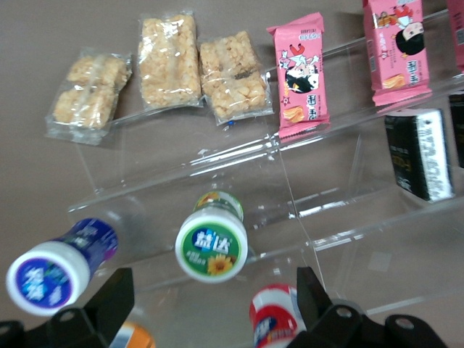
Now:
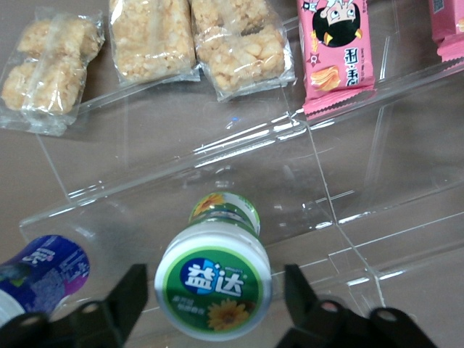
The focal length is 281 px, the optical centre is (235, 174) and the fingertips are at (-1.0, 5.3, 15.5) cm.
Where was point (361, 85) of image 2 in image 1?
[319, 119]
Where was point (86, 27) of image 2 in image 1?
[119, 64]
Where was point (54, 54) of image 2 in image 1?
[96, 84]
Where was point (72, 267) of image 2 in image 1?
[108, 241]
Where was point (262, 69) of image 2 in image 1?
[249, 105]
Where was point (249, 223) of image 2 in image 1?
[235, 211]
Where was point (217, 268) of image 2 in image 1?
[215, 234]
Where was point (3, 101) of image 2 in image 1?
[55, 117]
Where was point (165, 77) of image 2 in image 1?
[178, 105]
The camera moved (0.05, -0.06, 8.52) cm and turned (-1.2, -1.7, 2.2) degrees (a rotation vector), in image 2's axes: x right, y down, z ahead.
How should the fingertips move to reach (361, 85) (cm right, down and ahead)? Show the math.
In image 1: (319, 119)
Lens distortion: small
Without the rotation = (319, 119) rotated by (1.2, 1.7, -2.2) degrees = (326, 109)
Disparity in x = 326 − 361 = -35 px
Pixels from centre = 326 − 235 = 91 px
Depth = (focal length × move right − pixels from centre × move ahead) / disparity = (281 × 0.05 − 91 × 8.52) / (-35) = (14.05 − 775.32) / (-35) = -761.27 / (-35) = 21.8 cm
Right of the camera ≈ 9.9 cm
Down from the camera ≈ -7.0 cm
Offset = (right, down, depth) − fingertips = (9.9, -7.0, 21.8) − (-1.0, 5.3, 15.5) = (10.9, -12.3, 6.3) cm
Between the fingers? no
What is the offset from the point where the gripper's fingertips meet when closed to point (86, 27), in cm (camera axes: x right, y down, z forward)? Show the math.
In image 1: (119, 64)
Lens distortion: small
Without the rotation = (119, 64) rotated by (1.2, 1.7, -2.2) degrees = (124, 63)
Disparity in x = 124 − 86 = 38 px
Pixels from centre = 124 − 235 = -111 px
Depth = (focal length × move right − pixels from centre × move ahead) / disparity = (281 × 0.05 − (-111) × 8.52) / 38 = (14.05 − (-945.72)) / 38 = 959.77 / 38 = 25.3 cm
Right of the camera ≈ -13.6 cm
Down from the camera ≈ -13.5 cm
Offset = (right, down, depth) − fingertips = (-13.6, -13.5, 25.3) − (-1.0, 5.3, 15.5) = (-12.6, -18.8, 9.8) cm
Between the fingers? no
